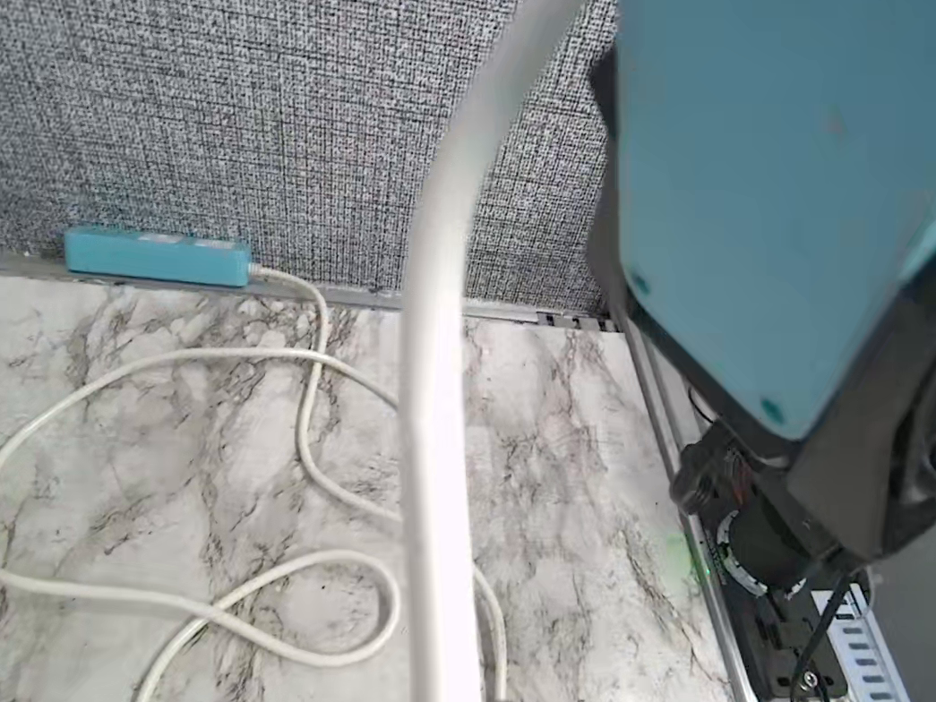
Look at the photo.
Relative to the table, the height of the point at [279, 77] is 15.1 cm.
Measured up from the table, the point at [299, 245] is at 0.0 cm.
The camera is 40.0 cm above the table.
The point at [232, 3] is 19.7 cm above the table.
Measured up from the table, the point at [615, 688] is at 0.0 cm.
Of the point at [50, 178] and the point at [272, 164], the point at [50, 178] is lower.
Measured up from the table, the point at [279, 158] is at 8.4 cm.
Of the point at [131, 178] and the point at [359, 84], the point at [359, 84] is higher.
